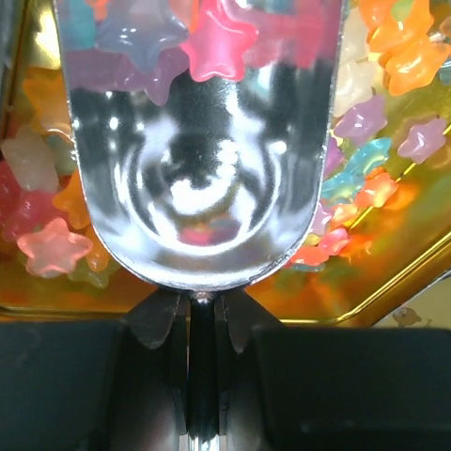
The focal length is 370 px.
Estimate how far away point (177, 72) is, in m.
0.079
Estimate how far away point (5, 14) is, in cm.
10.2
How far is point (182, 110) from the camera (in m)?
0.081
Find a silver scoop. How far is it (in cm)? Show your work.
Pixel: (202, 182)
Edge pixels: (78, 155), (325, 143)
Size in the image = √((325 − 78)² + (155 − 143)²) = 247 px
True size ≈ 5.9 cm
Depth = focal length × true size ÷ size in the image = 370 × 5.9 ÷ 247 = 8.8 cm
